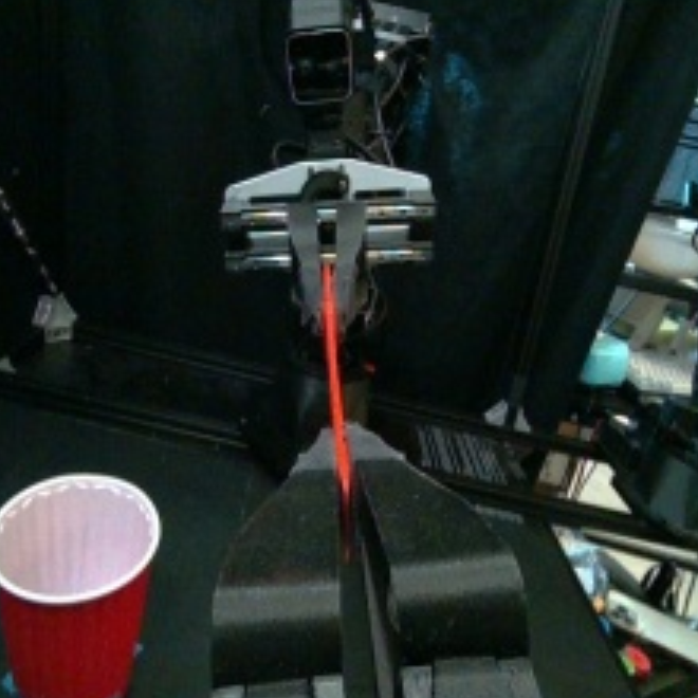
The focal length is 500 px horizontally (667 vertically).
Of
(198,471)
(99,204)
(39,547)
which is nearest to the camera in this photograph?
(39,547)

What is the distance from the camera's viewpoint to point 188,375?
30.11 inches

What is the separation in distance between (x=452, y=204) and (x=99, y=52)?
0.544m

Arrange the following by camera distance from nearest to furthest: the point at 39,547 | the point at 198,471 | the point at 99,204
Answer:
the point at 39,547 → the point at 198,471 → the point at 99,204

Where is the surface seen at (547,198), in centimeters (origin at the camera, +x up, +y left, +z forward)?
(15.4, -26.9, 68.7)

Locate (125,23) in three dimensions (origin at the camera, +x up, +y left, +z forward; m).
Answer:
(0.354, 0.324, 0.712)

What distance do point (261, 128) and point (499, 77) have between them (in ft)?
1.105

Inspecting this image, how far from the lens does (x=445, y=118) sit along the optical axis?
68.0 cm

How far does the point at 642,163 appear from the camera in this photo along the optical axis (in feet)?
2.102

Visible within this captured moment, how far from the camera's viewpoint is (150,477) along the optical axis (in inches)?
21.90

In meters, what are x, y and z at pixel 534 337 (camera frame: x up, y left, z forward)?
(0.011, -0.258, 0.701)

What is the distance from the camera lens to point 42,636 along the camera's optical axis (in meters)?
0.279

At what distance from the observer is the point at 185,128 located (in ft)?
2.437

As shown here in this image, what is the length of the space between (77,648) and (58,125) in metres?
0.660

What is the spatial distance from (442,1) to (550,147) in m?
0.202

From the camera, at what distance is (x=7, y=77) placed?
63.9 cm

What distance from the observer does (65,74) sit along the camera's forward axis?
28.66 inches

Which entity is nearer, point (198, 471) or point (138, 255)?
point (198, 471)

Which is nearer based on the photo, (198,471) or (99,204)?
(198,471)

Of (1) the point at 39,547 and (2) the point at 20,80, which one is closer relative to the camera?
(1) the point at 39,547

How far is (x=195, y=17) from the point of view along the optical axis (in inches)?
27.83

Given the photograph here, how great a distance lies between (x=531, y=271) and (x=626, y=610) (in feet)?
1.221

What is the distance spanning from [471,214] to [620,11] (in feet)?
0.809
